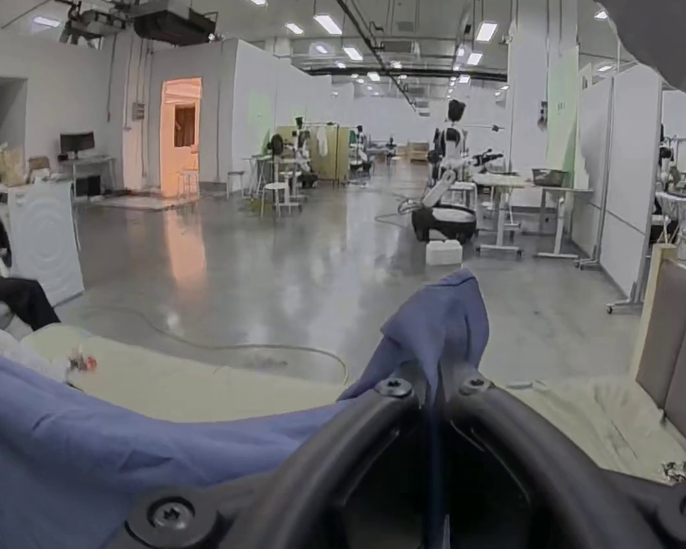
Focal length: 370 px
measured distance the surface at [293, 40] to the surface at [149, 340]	6.87 meters
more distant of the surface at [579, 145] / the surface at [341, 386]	the surface at [579, 145]
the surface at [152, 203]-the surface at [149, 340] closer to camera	the surface at [149, 340]
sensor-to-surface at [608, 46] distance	4.54 meters
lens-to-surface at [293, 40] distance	6.70 meters
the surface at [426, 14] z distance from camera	6.18 meters
